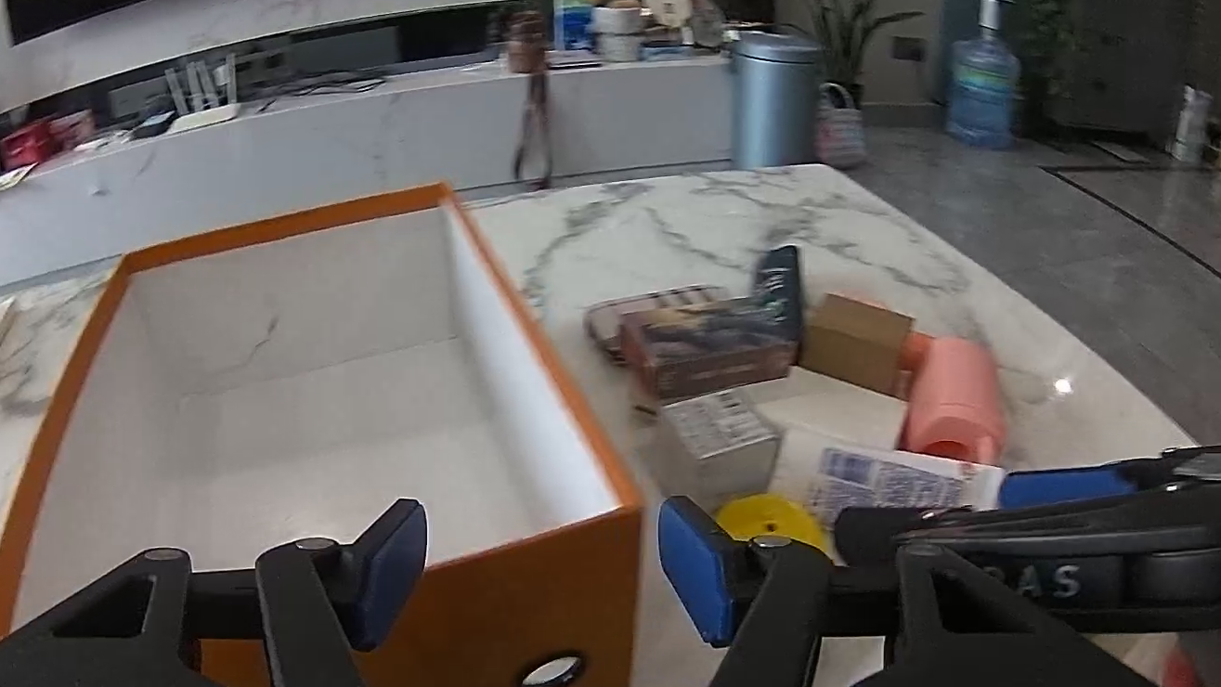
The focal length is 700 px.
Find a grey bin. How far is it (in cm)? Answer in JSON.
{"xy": [777, 69], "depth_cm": 157.9}
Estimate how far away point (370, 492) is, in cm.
34.8
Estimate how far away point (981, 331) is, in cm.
43.5
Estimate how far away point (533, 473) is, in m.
0.327
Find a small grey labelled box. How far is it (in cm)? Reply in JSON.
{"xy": [715, 450], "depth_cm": 30.1}
